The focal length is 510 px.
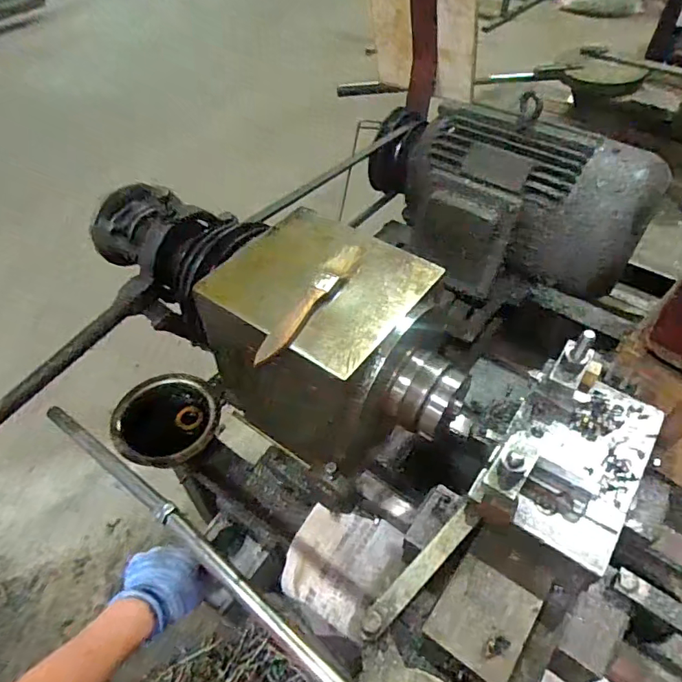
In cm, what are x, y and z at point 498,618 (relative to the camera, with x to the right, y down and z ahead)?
(12.3, 21.8, 39.7)

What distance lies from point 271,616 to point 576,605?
0.249 metres

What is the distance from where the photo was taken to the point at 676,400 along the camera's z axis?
1.815ft

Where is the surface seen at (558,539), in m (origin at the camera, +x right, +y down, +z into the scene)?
(0.172, 0.157, 0.401)

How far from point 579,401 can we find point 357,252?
0.801 ft

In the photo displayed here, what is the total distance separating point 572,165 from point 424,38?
0.386m

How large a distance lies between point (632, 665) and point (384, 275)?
37.7cm

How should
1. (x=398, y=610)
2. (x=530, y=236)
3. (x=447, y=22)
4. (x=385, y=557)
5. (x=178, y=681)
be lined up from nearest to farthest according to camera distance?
(x=398, y=610) < (x=385, y=557) < (x=530, y=236) < (x=447, y=22) < (x=178, y=681)

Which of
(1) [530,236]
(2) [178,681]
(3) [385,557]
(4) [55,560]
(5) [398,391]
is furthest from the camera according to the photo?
(4) [55,560]

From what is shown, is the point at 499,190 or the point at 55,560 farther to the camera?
the point at 55,560

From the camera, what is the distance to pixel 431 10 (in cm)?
78.1

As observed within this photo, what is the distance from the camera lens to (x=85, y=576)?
127.4cm

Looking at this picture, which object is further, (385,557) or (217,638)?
(217,638)

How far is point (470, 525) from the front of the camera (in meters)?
0.429

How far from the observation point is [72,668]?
407mm

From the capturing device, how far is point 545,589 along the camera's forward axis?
16.47 inches

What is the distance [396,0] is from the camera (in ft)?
2.740

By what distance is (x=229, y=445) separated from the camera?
0.658 metres

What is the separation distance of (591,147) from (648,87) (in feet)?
2.307

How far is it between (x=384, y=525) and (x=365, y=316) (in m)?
0.268

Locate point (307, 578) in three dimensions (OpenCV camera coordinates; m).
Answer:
(-0.040, 0.278, 0.594)

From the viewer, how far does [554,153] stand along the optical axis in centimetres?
60.8

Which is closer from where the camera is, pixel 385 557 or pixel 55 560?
pixel 385 557
